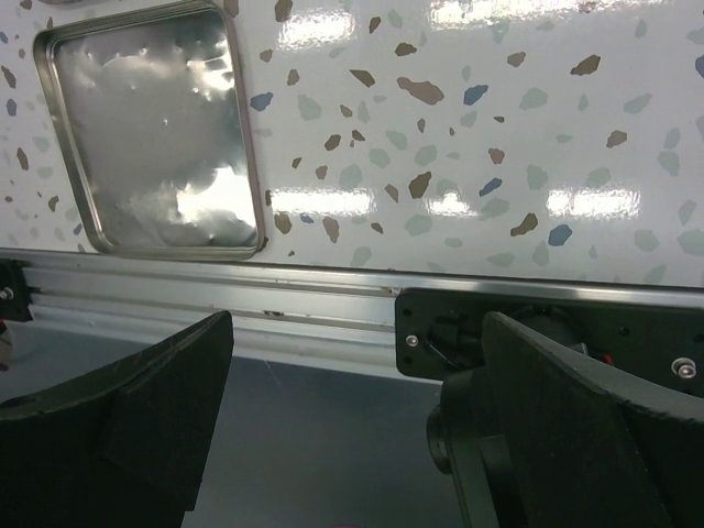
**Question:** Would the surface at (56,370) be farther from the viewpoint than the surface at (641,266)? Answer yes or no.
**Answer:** yes

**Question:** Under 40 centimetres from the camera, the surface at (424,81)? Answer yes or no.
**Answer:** yes

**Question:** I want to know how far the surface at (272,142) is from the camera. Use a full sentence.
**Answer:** From the viewpoint of this photo, the surface at (272,142) is 31.7 centimetres away.

